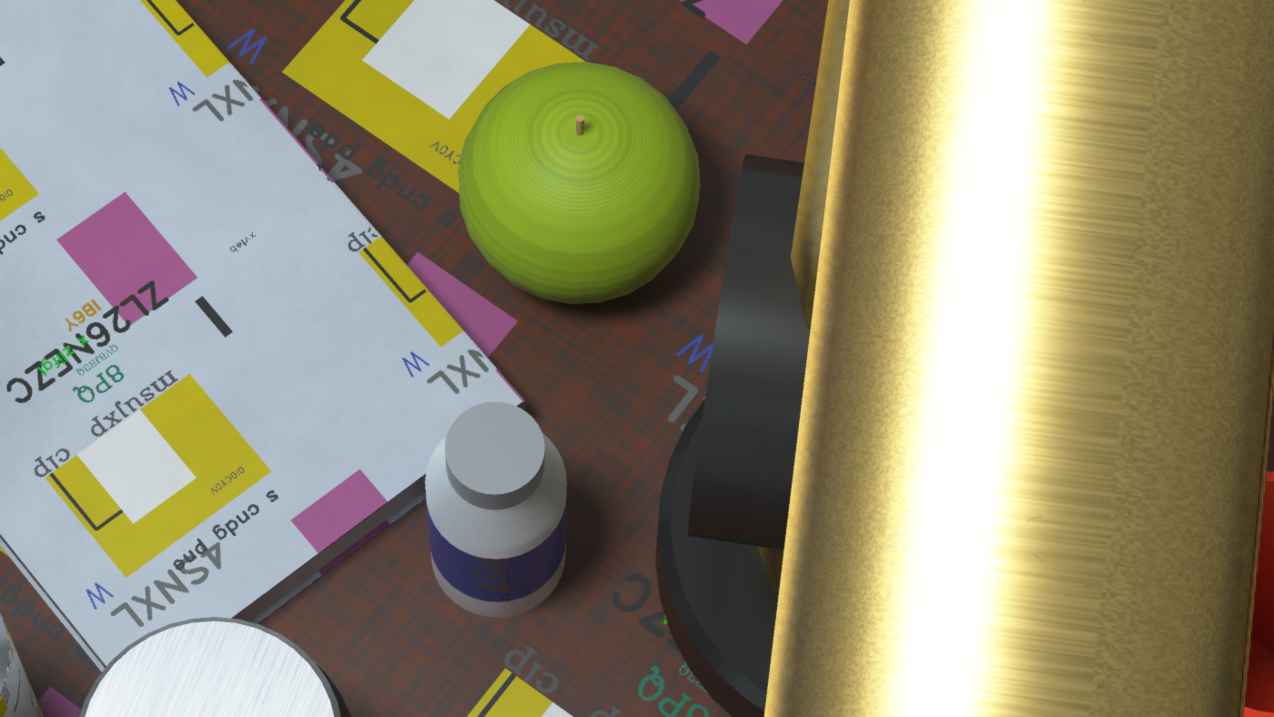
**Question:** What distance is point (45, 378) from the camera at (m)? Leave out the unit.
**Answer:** 1.19

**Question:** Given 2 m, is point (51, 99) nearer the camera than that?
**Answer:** Yes.

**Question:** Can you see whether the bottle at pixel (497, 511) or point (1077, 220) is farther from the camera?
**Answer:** bottle at pixel (497, 511)

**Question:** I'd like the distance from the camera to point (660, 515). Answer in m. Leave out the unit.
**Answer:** 1.17

